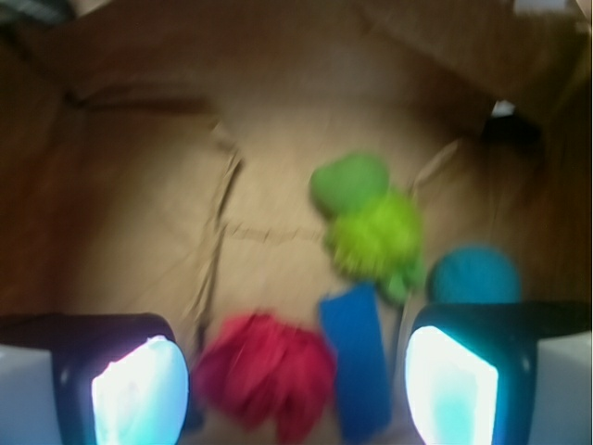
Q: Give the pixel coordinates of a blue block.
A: (357, 362)
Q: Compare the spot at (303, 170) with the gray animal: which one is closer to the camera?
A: No gray animal in view.
